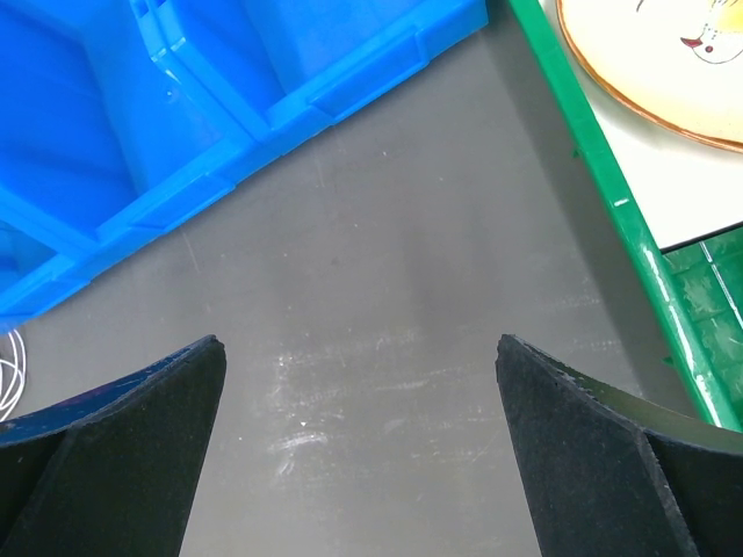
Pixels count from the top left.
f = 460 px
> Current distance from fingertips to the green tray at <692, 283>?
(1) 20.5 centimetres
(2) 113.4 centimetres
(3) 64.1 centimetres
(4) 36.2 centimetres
1
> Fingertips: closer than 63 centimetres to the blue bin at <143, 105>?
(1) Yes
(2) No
1
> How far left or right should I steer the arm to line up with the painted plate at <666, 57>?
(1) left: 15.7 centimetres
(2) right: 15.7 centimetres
2
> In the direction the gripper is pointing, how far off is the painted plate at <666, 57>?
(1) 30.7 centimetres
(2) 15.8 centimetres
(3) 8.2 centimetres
2
